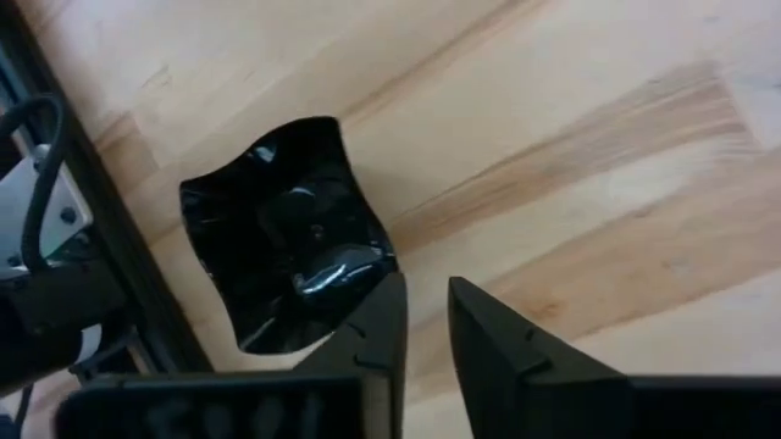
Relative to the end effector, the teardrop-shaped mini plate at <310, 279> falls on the left.
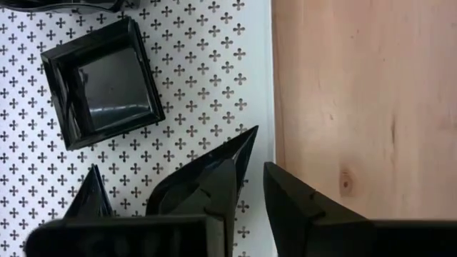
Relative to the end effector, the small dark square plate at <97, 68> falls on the left.
